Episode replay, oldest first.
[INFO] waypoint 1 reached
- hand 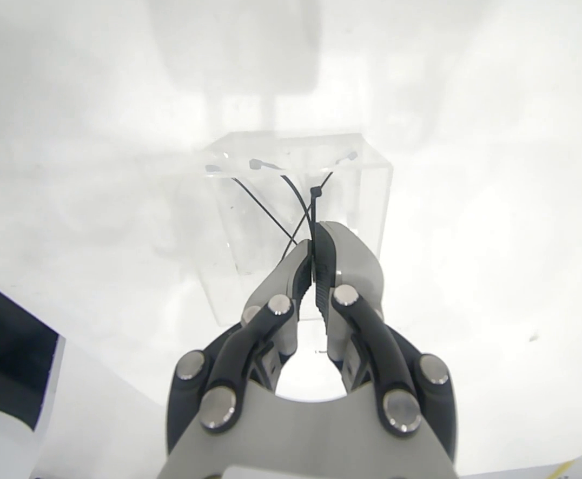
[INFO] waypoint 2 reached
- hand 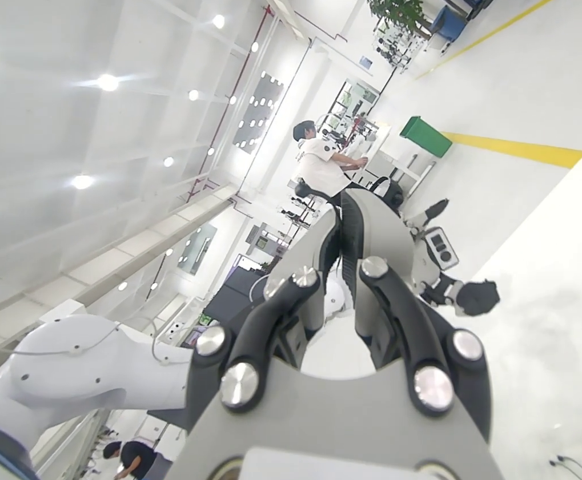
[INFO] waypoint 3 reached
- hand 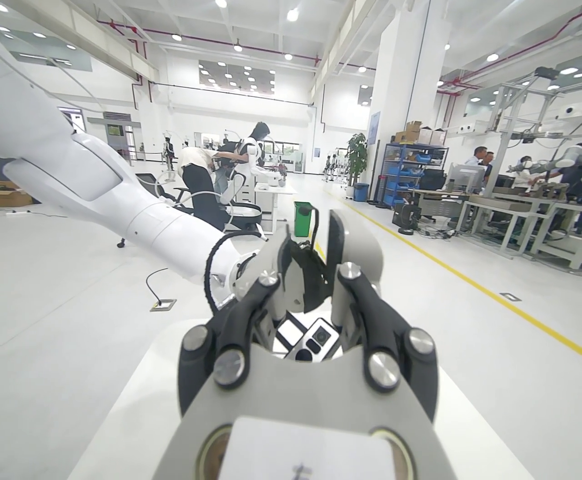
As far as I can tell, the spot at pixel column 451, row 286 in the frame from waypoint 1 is 18.3 centimetres from the camera.
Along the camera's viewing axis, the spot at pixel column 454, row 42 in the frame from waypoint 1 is 10.2 centimetres out.
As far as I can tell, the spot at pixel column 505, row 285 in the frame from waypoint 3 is 211.2 centimetres from the camera.
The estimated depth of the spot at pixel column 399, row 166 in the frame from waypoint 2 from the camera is 268.1 centimetres.
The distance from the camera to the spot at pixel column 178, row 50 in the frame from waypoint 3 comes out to 608.6 centimetres.
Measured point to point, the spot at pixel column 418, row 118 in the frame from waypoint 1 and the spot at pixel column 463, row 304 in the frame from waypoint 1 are 16.3 centimetres apart.
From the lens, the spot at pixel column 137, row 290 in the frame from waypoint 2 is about 635.3 centimetres away.
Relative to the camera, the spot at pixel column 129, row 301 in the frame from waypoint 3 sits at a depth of 145.0 centimetres.
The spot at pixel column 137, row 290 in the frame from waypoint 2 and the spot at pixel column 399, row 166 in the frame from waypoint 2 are 601.0 centimetres apart.
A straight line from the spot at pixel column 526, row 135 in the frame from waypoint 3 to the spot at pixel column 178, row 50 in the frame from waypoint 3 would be 877.8 centimetres long.
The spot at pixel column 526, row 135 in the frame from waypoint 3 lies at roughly 321.7 centimetres from the camera.
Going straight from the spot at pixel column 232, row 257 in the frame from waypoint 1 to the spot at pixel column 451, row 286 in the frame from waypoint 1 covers 17.2 centimetres.
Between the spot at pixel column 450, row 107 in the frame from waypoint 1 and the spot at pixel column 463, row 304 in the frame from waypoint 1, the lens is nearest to the spot at pixel column 450, row 107 in the frame from waypoint 1.
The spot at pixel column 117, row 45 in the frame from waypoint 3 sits 510.8 centimetres from the camera.
